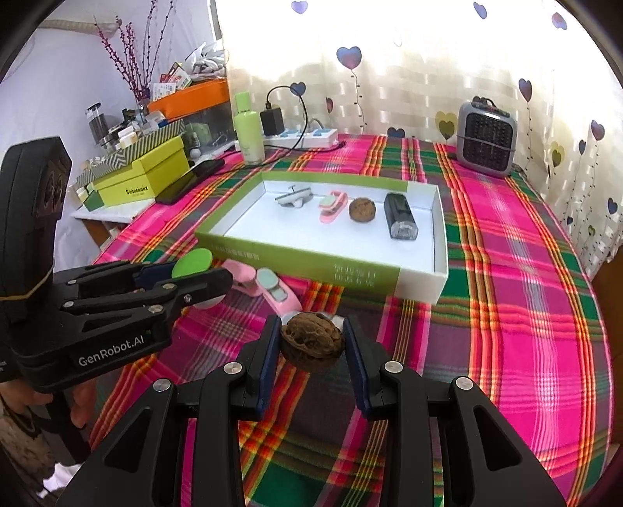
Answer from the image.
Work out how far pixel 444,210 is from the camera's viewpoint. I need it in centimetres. Approximately 26.5 centimetres
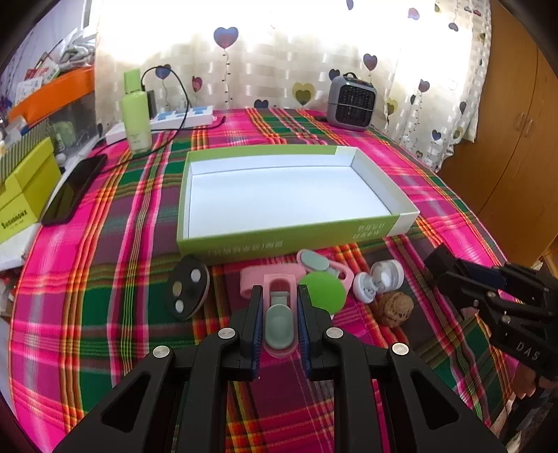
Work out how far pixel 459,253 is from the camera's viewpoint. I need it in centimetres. Approximately 21.3 centimetres
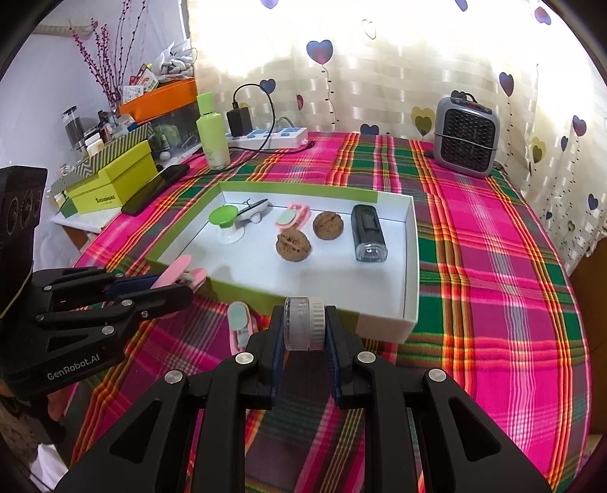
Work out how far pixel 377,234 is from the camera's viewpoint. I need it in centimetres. Approximately 20.2 centimetres
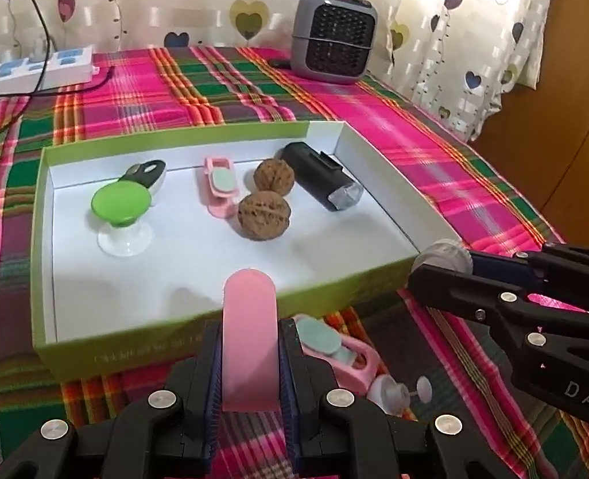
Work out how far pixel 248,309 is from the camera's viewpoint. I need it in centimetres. Approximately 11.2 centimetres
